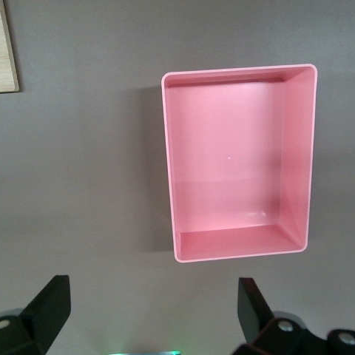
Where along the depth axis is the bin at 299,158, counting from the camera? Answer: 50.7cm
You're looking through the wrist camera. How would you move to aim straight at the bin at 299,158? Answer: Right: 23.3cm and up: 5.5cm
